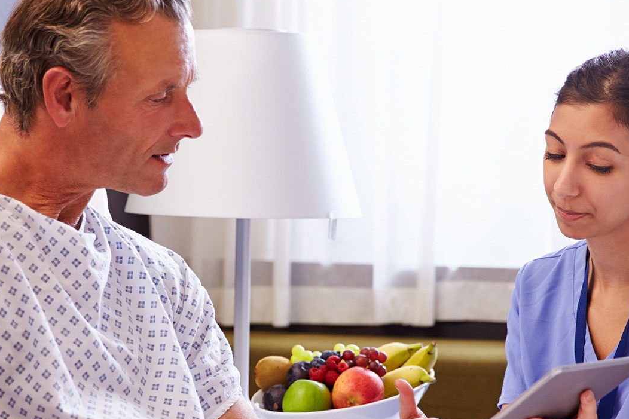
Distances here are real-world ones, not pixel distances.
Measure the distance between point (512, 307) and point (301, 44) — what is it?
2.38ft

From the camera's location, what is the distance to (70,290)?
62.7 inches

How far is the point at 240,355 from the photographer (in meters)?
2.50

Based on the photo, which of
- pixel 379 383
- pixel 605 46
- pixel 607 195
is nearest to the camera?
pixel 607 195

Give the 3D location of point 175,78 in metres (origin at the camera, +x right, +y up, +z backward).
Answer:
(-0.19, 0.18, -1.65)

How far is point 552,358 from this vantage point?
196 cm

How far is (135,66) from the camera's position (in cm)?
162

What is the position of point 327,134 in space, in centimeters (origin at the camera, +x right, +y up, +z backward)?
(3, 15, -239)

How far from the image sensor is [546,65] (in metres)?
3.04

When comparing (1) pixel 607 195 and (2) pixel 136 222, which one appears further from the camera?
(2) pixel 136 222

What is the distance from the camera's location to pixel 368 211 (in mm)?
3172

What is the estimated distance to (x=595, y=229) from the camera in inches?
72.4

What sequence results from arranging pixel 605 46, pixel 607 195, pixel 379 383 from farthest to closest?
pixel 605 46, pixel 379 383, pixel 607 195

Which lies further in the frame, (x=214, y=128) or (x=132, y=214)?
(x=132, y=214)

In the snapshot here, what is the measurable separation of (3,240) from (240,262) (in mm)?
1042

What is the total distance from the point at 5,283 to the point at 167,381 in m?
0.31

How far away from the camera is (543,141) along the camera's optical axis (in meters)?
3.05

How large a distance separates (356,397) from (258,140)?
53 cm

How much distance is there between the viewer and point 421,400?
299 cm

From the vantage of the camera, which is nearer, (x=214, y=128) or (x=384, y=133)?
(x=214, y=128)

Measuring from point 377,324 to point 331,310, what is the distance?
13 cm

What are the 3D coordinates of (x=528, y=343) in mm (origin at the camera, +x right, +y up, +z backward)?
(360, -226, -1991)

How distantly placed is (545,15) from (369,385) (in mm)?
1266
